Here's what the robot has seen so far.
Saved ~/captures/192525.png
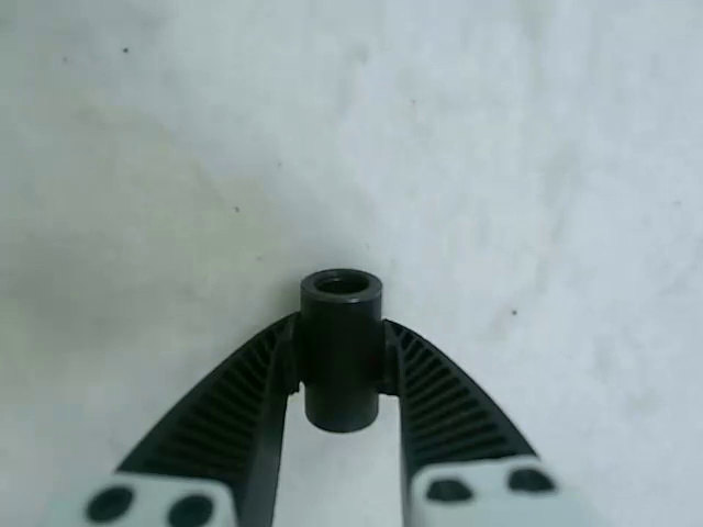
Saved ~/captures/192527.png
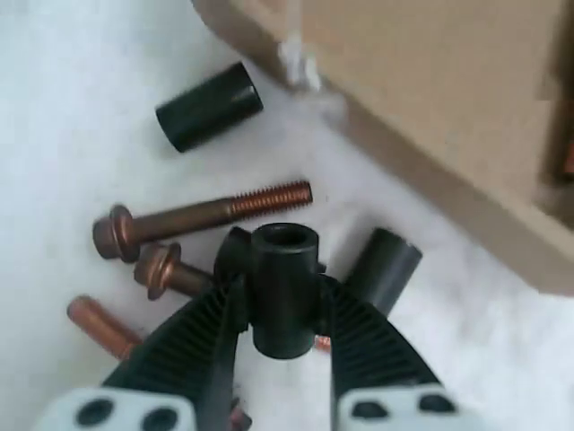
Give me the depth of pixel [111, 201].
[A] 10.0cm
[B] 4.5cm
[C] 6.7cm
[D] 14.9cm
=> D
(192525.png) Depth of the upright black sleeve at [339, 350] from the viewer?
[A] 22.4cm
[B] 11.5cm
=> B
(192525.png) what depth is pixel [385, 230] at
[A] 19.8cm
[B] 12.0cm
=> B
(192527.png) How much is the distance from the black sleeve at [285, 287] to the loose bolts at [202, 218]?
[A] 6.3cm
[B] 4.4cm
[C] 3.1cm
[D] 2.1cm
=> B
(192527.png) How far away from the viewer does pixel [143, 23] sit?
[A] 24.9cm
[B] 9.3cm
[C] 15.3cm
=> C
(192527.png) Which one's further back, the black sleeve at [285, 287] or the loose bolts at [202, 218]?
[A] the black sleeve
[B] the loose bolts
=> B
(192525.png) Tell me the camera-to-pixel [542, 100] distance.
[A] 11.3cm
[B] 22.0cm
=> A
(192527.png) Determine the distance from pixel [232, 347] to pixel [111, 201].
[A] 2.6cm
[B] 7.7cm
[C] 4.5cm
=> B
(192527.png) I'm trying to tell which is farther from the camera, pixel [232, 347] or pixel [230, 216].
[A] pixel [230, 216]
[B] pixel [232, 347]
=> A
